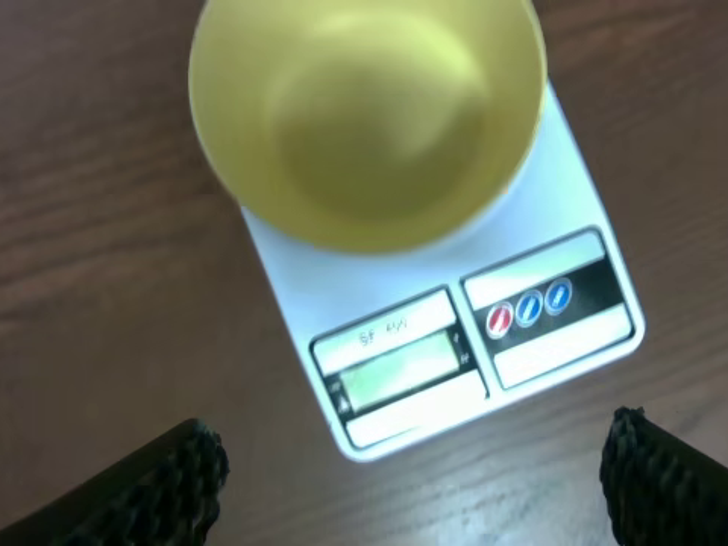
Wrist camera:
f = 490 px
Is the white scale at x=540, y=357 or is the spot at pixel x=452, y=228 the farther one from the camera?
The white scale at x=540, y=357
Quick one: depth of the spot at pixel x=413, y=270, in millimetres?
~220 millimetres
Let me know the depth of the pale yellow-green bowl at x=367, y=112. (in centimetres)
~21.2 centimetres
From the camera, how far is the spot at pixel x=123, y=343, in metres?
~0.256 metres
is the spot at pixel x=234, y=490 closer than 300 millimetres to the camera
Yes
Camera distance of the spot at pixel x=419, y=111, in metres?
~0.209 metres
